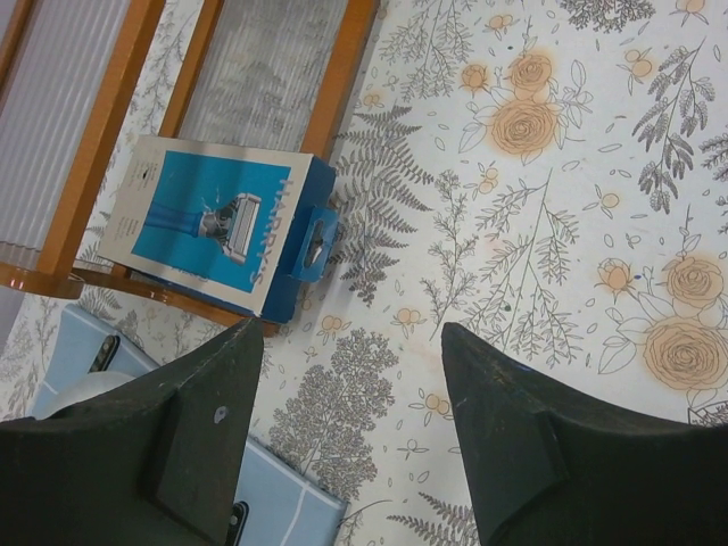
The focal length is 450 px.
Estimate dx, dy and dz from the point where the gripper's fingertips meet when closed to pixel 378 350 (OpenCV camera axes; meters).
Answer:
(0.018, 0.034, 0.167)

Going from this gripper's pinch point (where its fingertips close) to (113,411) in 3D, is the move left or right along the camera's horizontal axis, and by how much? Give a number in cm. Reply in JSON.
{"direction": "left", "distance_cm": 3.9}

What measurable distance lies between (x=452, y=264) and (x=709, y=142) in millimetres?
165

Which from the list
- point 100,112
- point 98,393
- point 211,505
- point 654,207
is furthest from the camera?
point 98,393

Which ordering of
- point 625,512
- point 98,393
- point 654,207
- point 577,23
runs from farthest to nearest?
point 98,393 → point 577,23 → point 654,207 → point 625,512

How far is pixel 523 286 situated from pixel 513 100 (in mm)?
132

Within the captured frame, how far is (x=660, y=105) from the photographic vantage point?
0.27 metres

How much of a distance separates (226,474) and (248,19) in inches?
17.29

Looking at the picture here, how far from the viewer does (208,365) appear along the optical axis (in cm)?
10.1

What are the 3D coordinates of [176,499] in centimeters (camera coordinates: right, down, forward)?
(-3.3, 4.1, 8.1)

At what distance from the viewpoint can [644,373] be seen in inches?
9.84

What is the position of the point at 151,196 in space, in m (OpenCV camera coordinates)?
(-0.167, -0.066, 0.364)

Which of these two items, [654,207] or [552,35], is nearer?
[654,207]

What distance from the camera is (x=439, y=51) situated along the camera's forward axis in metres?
0.34

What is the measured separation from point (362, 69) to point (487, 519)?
0.35 metres

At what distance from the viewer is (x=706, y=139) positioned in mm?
259

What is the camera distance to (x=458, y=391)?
5.00 inches

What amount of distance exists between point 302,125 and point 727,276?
1.014 ft

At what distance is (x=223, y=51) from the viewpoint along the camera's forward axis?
1.412 feet

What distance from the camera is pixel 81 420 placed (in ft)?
0.22

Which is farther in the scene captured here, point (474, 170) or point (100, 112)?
point (474, 170)

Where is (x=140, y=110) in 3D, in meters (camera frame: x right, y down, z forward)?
(-0.231, -0.179, 0.476)

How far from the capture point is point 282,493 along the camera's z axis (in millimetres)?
316

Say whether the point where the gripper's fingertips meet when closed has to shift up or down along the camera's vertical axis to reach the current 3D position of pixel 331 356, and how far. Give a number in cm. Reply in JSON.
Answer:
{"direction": "down", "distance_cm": 4.1}

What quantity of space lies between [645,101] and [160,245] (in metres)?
0.35

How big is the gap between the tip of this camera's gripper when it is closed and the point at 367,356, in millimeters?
174

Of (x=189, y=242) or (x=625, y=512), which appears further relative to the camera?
(x=189, y=242)
